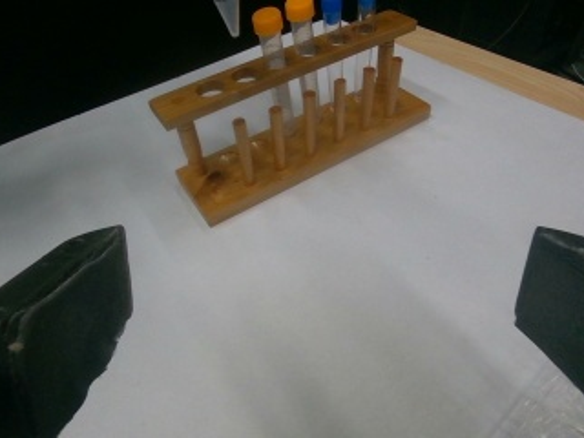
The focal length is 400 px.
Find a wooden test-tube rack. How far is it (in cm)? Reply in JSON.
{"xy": [232, 177], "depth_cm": 33.2}
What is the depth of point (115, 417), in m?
0.225
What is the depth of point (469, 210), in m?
0.304
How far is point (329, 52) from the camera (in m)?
0.318
